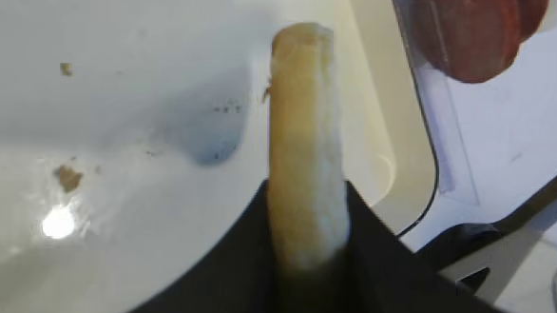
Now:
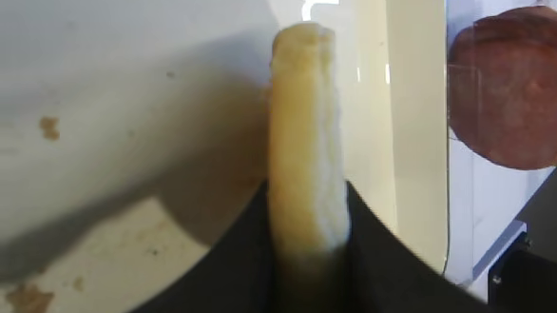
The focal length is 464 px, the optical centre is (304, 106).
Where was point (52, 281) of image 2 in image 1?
[81, 165]
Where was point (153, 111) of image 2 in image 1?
[131, 58]
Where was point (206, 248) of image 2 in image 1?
[192, 155]
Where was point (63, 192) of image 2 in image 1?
[78, 110]
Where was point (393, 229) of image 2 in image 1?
[391, 155]
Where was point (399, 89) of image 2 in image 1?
[364, 30]
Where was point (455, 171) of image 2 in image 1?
[429, 95]
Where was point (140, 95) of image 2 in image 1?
[119, 48]
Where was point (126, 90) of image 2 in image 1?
[109, 45]
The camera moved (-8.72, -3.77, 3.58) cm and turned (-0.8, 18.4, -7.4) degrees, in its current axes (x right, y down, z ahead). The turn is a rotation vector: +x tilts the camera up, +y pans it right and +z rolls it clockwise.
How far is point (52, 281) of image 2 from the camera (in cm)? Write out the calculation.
In image 1: (81, 165)
Lens distortion: small
With the camera's turn undone = (81, 165) rotated by (0.8, -18.4, 7.4) degrees = (-152, 125)
Disparity in x = -152 - 52 = -204 px
Pixels from centre = -152 - 304 = -456 px
Depth = (focal length · move right - pixels from centre · move ahead) / disparity = (464 · (-8.72) - (-456) · 3.58) / (-204) = (-4046.08 - (-1632.48)) / (-204) = -2413.6 / (-204) = 11.8 cm
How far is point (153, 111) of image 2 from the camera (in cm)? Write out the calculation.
In image 1: (131, 58)
Lens distortion: small
With the camera's turn undone = (131, 58) rotated by (0.8, -18.4, 7.4) degrees = (-59, 4)
Disparity in x = -59 - 153 = -212 px
Pixels from centre = -59 - 304 = -363 px
Depth = (focal length · move right - pixels from centre · move ahead) / disparity = (464 · (-8.72) - (-363) · 3.58) / (-212) = (-4046.08 - (-1299.54)) / (-212) = -2746.54 / (-212) = 13.0 cm
